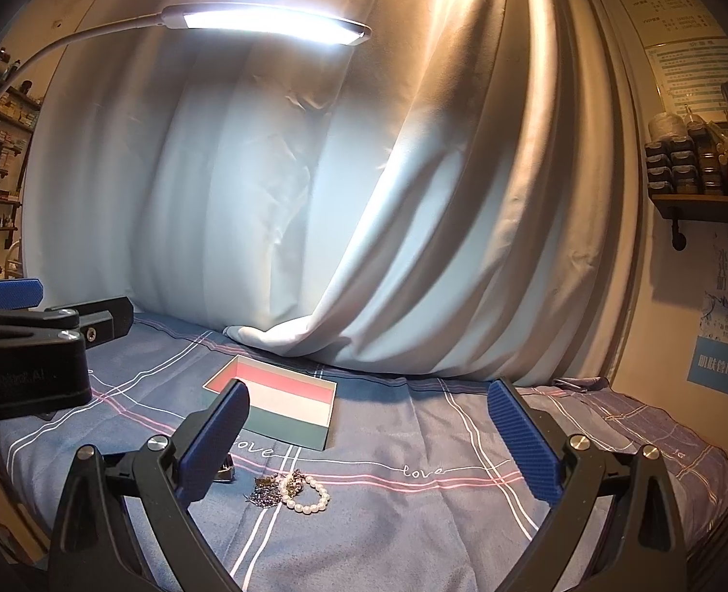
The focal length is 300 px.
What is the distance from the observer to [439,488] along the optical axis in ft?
1.107

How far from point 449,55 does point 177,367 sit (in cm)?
81.9

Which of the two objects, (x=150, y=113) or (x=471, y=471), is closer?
(x=471, y=471)

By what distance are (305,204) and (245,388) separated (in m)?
0.539

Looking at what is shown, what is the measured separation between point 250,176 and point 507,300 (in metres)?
0.635

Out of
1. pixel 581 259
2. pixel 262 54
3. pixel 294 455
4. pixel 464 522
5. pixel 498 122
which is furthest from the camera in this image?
pixel 581 259

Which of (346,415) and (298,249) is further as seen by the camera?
(298,249)

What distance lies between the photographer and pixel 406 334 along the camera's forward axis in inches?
24.31

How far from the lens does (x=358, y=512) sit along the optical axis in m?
0.277

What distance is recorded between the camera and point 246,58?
17.20 inches

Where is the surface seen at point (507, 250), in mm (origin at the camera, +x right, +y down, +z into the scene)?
(300, -95, 567)

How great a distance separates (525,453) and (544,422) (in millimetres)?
12

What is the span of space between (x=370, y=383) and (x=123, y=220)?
73.8 centimetres

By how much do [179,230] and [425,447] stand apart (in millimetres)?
672

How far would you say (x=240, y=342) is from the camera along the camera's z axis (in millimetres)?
698

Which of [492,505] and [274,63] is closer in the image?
[492,505]

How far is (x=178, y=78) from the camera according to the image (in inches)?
16.98

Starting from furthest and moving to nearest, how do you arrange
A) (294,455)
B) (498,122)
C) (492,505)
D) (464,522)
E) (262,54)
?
(498,122)
(262,54)
(294,455)
(492,505)
(464,522)

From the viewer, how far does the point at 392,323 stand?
615 mm

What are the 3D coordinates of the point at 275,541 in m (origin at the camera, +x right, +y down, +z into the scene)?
(-0.086, 0.238, 0.207)

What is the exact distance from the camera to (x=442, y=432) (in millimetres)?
486

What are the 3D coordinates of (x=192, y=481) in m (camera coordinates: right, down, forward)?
(-0.049, 0.053, 0.062)

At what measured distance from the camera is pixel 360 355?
622 mm
